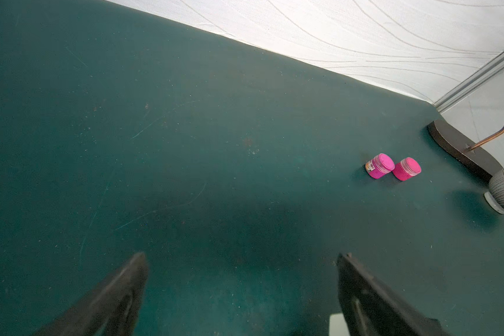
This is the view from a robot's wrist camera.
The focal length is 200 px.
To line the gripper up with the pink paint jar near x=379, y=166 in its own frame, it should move 24.2 centimeters to the right and 8.6 centimeters down.
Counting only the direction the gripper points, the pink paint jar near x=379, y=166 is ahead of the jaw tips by 24.0 centimeters.
